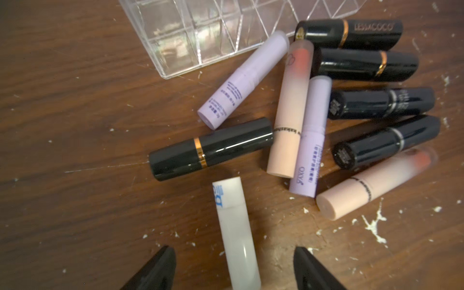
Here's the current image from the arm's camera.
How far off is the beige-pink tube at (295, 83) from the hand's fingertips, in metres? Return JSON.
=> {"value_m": 0.113}
